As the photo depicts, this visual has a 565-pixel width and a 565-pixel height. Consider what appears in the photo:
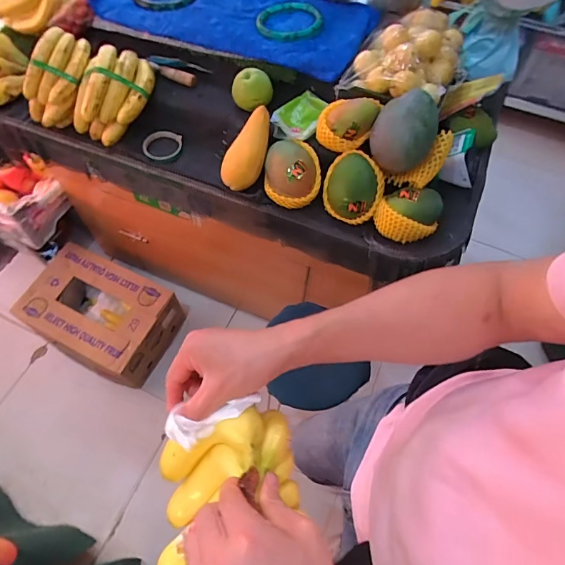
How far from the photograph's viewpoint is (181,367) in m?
0.38

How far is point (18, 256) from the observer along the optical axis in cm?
172.8

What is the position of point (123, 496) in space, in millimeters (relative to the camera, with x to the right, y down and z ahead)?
(-525, 705, 1327)

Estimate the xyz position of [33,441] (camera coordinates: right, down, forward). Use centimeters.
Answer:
(-87.8, 56.0, 139.8)

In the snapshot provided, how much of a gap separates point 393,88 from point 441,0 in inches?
62.57

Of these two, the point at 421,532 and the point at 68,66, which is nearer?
the point at 421,532

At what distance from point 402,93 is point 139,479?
1.39 m

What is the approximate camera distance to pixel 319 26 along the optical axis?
0.88 meters

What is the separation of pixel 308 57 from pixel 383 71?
0.577 feet

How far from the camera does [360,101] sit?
811 millimetres

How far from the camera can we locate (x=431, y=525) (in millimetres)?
326

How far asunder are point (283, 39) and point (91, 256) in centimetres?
106.0

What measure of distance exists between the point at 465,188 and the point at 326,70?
0.39 m

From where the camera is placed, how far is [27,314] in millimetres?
1388

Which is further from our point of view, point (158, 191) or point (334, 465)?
point (158, 191)

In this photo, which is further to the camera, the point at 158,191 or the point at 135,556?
the point at 135,556

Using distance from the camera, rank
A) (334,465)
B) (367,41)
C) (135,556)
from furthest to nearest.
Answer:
1. (135,556)
2. (367,41)
3. (334,465)

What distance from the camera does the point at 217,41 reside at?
2.895ft

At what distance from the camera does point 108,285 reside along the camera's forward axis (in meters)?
1.47

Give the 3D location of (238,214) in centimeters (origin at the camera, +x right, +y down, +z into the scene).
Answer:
(-9.7, -14.8, 85.8)

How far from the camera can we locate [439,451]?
35.9cm

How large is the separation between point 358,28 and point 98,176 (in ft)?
2.36

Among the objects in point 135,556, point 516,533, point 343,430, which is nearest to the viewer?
point 516,533
